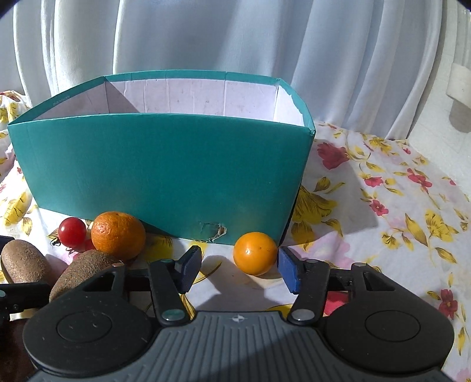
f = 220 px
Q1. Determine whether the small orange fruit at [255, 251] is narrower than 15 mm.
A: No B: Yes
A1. A

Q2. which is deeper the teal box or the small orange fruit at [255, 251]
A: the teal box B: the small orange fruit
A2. B

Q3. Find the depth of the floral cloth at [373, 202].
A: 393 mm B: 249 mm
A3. B

